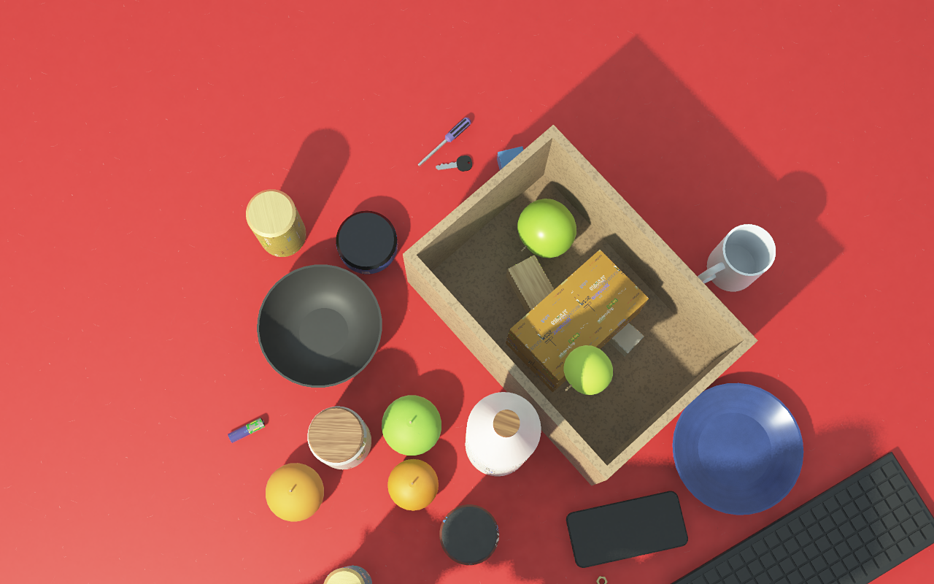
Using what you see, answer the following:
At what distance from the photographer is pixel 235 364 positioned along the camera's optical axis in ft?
5.535

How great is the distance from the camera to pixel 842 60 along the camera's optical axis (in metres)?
1.784

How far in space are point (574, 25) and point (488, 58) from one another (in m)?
0.137

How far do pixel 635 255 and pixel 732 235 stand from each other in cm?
13.6

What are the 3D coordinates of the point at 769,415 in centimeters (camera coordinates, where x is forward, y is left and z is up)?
(166.8, -41.4, -16.8)

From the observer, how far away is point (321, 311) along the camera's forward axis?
1.699 m

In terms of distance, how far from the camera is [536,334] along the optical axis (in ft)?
5.169

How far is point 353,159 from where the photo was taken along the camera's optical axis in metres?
1.747

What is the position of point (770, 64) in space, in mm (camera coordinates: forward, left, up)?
(1782, -444, 333)

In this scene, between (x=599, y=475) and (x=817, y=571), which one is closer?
(x=599, y=475)

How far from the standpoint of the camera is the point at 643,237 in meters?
1.568

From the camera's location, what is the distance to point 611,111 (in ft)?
5.791

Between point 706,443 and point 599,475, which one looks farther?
point 706,443

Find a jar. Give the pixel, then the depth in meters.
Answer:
(339, 438), 1.552 meters

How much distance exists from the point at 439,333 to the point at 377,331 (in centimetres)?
9.5

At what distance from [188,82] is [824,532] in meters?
1.092

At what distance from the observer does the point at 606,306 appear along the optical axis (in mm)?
1594

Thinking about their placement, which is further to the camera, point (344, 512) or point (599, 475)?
point (344, 512)
